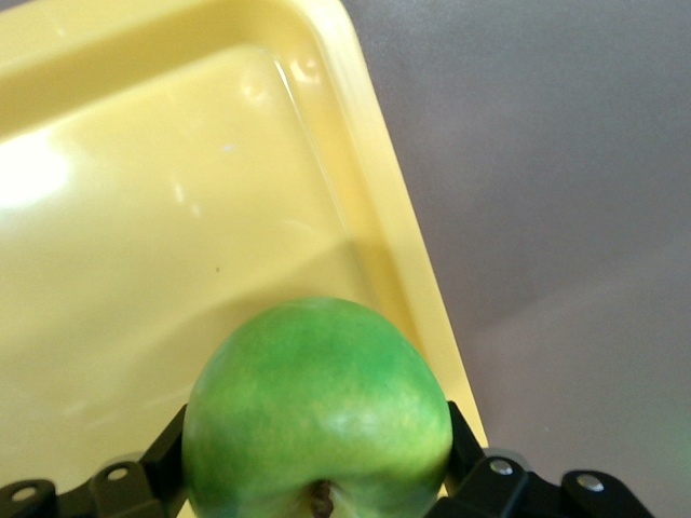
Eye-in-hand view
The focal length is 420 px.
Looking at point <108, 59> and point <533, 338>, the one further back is point <533, 338>.
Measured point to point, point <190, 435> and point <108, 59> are 11.6 cm apart.
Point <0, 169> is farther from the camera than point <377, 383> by 3.4 cm.
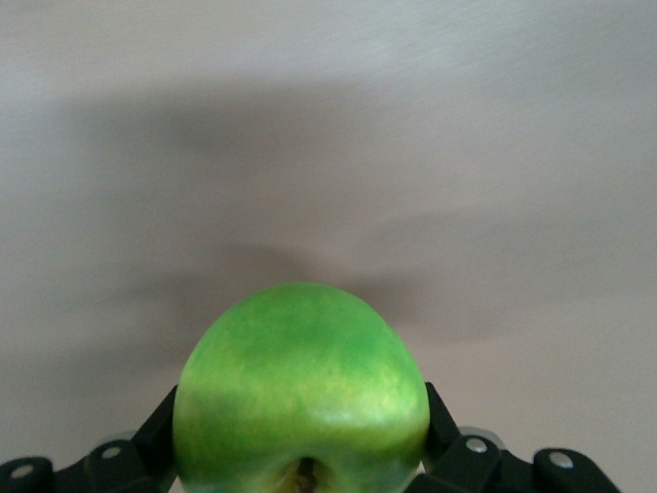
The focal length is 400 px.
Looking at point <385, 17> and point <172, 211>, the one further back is point <172, 211>.
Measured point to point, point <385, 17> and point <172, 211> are 13.2 cm apart.
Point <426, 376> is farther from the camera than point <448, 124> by 5.8 cm.
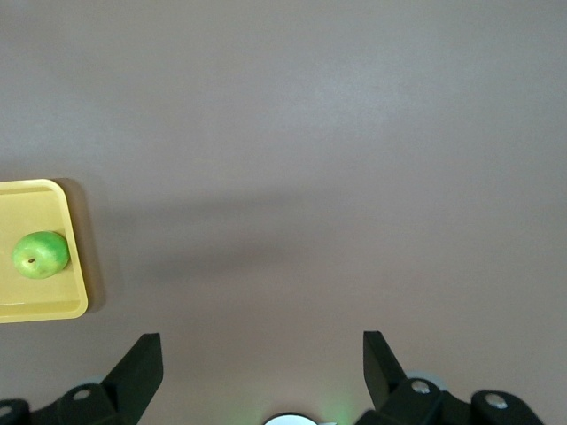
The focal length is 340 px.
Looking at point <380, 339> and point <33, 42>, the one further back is point <33, 42>.
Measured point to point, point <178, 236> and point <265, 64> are 33.9 cm apart.
